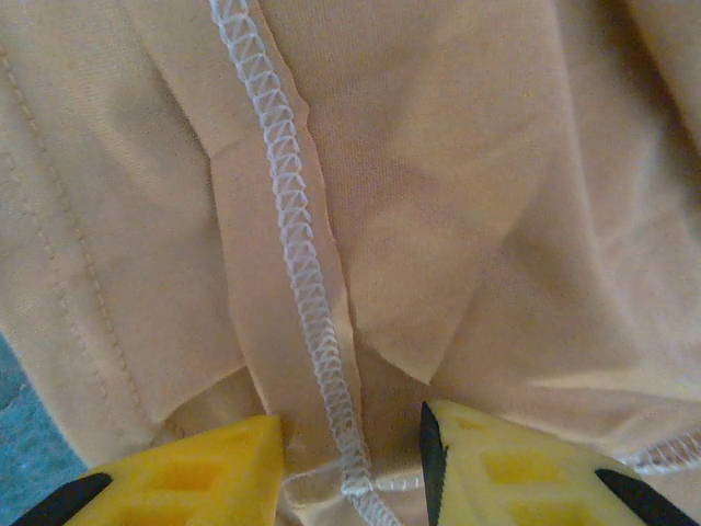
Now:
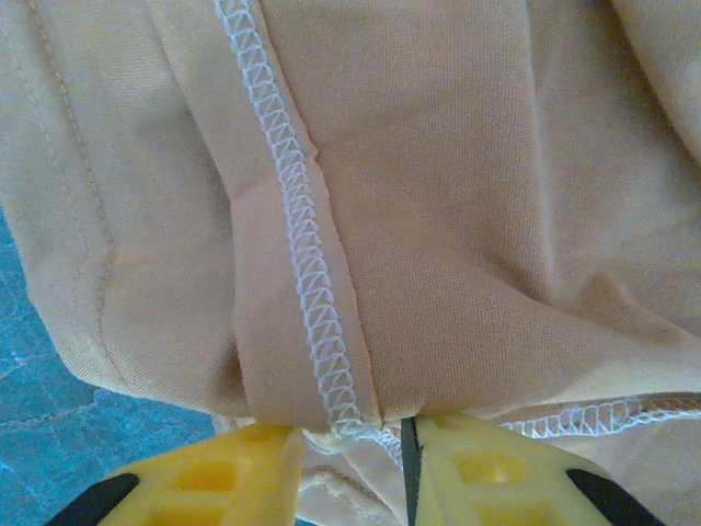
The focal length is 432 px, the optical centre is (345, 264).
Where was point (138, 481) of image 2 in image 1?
on the gripper
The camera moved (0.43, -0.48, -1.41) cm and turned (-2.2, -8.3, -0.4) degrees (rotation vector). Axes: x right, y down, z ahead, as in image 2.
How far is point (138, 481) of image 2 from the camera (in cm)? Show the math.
Match in image 1: it moves with the camera, so can't triangulate
Estimated depth ≈ 6.4 cm
